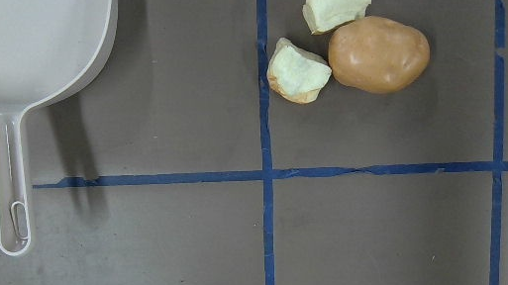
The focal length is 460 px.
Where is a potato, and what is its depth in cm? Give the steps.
Location: (377, 53)
Endpoints: (329, 54), (429, 54)
Span in pixels = 429 − 329 = 100 px
Physical span ≈ 9.2 cm
Distance from the camera = focal length × physical span ÷ span in pixels = 460 × 9.2 ÷ 100 = 42.3 cm
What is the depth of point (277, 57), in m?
0.436
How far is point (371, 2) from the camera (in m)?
0.456
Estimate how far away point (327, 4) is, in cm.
42.8
